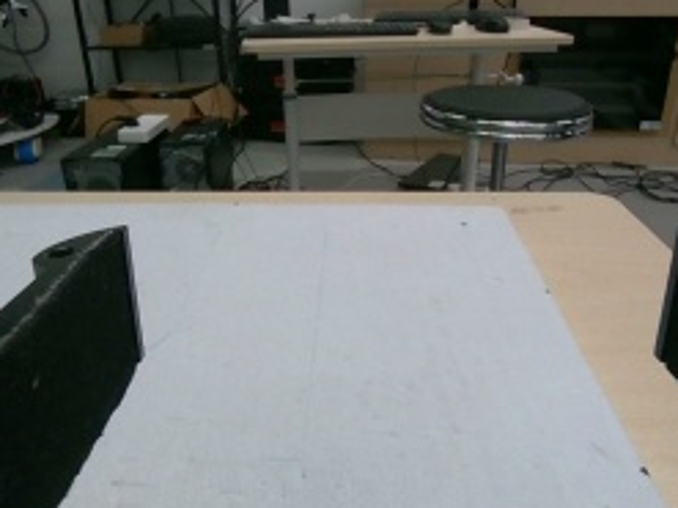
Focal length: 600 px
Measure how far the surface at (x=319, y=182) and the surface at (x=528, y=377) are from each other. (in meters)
2.226

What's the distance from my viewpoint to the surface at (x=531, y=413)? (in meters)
0.238

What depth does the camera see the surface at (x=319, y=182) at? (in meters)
2.450

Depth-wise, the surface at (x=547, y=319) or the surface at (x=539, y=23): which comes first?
surface at (x=547, y=319)

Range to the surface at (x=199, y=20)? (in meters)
2.907

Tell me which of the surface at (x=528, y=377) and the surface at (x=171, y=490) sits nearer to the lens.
surface at (x=171, y=490)

